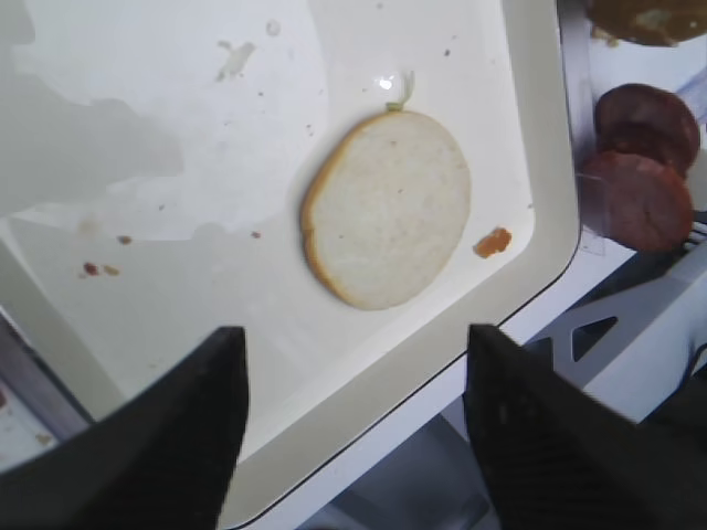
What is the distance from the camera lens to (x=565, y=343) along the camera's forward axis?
0.514 metres

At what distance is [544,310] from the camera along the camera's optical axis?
1.187 ft

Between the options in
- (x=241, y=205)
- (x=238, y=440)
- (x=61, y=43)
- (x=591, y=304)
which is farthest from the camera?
(x=591, y=304)

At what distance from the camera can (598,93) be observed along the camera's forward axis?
0.319 m

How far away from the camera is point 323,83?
220mm

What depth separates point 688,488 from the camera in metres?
0.058

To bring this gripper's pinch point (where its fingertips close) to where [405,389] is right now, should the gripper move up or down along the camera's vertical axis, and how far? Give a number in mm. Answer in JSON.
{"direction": "down", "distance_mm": 49}

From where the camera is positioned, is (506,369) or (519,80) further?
(519,80)

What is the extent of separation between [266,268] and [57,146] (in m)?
0.092

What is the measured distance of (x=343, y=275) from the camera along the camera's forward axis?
24.3cm

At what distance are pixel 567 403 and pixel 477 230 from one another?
0.724 ft

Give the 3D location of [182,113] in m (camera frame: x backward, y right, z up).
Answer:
(-0.194, -0.062, 0.045)

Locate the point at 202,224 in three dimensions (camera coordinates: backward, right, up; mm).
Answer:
(-211, -59, 5)

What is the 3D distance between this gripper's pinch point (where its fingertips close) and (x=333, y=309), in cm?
14.0

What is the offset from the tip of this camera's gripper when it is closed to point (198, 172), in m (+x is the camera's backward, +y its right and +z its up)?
(-0.083, -0.060, 0.053)

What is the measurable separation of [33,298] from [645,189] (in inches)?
11.04

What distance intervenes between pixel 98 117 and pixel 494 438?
157 mm

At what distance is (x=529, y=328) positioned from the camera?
0.359 metres

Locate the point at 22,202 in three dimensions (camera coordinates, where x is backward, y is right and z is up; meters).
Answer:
(-0.176, -0.107, 0.012)

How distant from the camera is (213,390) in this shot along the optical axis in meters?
0.094

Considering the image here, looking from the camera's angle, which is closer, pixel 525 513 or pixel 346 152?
pixel 525 513

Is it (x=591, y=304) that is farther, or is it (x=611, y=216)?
(x=591, y=304)

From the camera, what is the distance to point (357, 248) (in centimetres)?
24.4

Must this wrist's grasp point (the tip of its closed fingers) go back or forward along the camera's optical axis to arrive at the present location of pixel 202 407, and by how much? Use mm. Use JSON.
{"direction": "back", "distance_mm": 32}

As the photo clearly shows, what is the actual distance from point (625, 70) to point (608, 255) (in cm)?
12.6

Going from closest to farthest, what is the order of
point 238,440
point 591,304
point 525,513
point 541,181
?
1. point 525,513
2. point 238,440
3. point 541,181
4. point 591,304

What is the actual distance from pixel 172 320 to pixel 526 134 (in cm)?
20.1
